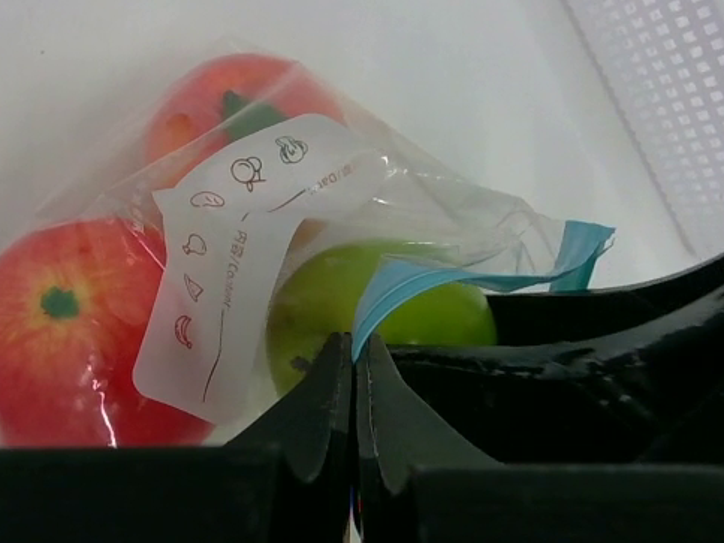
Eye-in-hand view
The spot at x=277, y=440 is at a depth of 8 cm.
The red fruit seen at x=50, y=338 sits 16 cm from the camera.
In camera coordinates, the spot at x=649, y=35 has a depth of 38 cm.
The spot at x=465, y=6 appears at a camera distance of 36 cm.
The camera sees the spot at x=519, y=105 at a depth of 37 cm.
